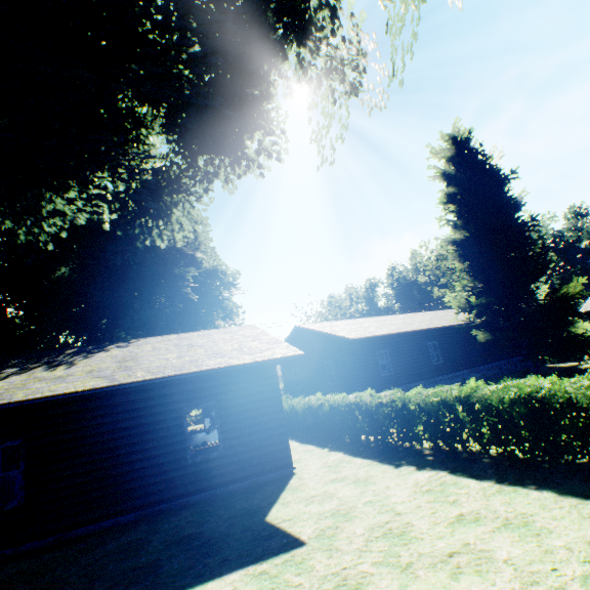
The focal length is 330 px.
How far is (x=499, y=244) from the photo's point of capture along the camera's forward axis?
2463 cm

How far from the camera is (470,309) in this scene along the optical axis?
24108 millimetres

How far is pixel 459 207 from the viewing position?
24831 millimetres

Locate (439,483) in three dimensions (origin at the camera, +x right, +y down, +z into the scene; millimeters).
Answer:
(3293, 4309, 7449)

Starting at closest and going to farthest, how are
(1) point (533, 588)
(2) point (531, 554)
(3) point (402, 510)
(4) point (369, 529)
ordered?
1. (1) point (533, 588)
2. (2) point (531, 554)
3. (4) point (369, 529)
4. (3) point (402, 510)

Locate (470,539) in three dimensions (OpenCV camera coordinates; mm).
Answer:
(2738, 3817, 5108)

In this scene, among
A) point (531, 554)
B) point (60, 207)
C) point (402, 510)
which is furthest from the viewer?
point (60, 207)

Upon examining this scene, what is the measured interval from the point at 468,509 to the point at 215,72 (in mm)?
12617

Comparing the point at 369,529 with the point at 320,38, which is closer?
the point at 369,529

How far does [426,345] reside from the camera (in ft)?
78.4

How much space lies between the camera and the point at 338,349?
849 inches

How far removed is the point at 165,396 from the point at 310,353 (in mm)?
15608

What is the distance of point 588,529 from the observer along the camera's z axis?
4.82 m

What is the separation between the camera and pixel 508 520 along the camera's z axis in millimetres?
5426

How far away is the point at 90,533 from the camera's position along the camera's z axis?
8.51 metres

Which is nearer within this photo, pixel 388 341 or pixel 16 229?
pixel 16 229

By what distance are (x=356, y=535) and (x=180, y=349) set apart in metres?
8.40

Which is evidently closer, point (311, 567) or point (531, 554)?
point (531, 554)

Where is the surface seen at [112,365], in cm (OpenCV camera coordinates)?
(-585, 226, 1044)

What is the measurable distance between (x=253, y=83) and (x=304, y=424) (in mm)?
15008

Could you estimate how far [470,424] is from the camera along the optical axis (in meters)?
8.59

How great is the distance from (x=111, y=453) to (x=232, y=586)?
580 cm

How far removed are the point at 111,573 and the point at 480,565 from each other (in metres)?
6.46
